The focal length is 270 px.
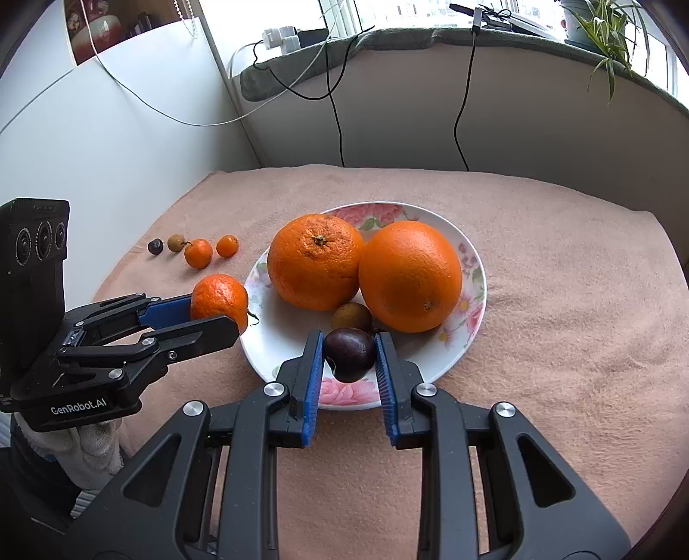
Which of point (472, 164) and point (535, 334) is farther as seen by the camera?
point (472, 164)

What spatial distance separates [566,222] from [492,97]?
23.5 centimetres

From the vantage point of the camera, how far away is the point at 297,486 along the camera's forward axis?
122 mm

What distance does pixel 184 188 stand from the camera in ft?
1.517

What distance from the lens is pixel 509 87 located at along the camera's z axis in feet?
0.881

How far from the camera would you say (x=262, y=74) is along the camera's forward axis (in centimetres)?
41.6

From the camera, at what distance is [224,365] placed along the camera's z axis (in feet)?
0.631

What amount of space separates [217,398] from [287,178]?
12.35 inches

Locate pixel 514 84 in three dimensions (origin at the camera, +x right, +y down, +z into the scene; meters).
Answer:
(0.254, -0.283, 0.261)

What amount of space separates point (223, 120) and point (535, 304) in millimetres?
667

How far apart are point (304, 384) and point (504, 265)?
19.0cm

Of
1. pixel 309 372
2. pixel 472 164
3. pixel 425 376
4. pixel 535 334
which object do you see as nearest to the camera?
pixel 309 372

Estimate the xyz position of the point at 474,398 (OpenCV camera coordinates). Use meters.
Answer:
(0.079, 0.078, 0.135)

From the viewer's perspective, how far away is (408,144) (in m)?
0.423

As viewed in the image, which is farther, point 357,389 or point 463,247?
point 463,247

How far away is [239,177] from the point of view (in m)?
0.448

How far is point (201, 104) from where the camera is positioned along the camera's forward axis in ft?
1.410
